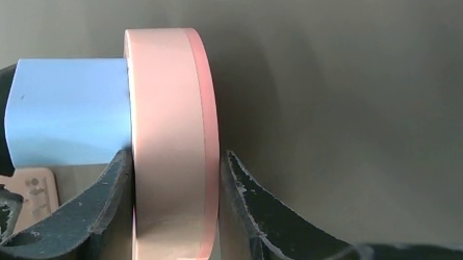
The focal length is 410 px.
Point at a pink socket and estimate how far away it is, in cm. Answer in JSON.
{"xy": [174, 110], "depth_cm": 13.6}
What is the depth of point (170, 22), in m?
0.236
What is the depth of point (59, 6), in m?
0.345
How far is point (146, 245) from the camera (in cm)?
14.0
